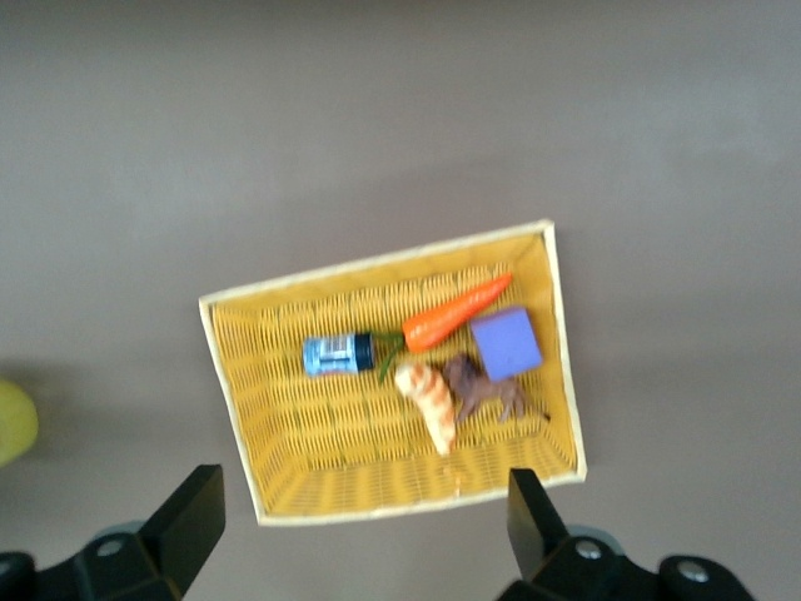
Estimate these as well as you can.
Length of the bottle at pixel x=348, y=353?
Options: 8.1 cm | 5.6 cm
8.1 cm
Looking at the yellow basket, how wide is it?
Options: 38.3 cm | 55.2 cm
38.3 cm
Width across the bottle at pixel x=348, y=353, please.
Options: 8.1 cm | 4.1 cm
4.1 cm
Estimate depth: the yellow basket.
Options: 121.7 cm | 61.2 cm | 30.8 cm | 242.0 cm
61.2 cm
